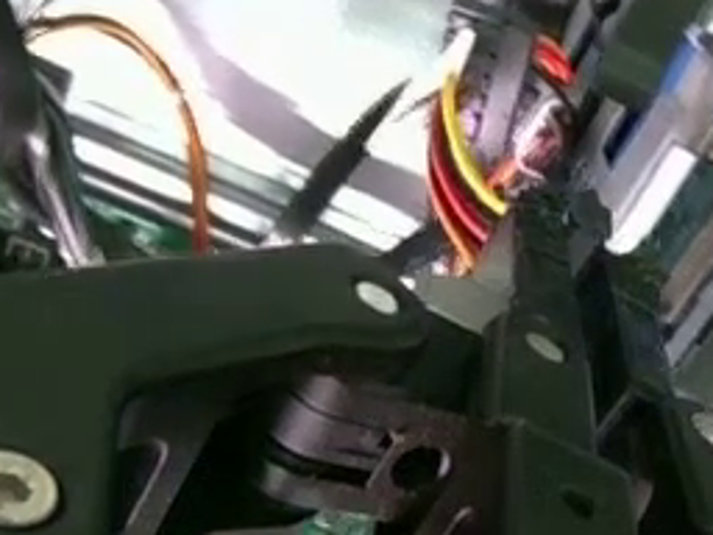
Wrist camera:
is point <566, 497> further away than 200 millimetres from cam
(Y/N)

N

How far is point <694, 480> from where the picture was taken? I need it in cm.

11.4 centimetres

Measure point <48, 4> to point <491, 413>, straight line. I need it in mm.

243 millimetres

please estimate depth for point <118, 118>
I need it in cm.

33.1 centimetres

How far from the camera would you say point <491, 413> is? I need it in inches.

4.0 inches

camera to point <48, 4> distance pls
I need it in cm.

31.1 centimetres

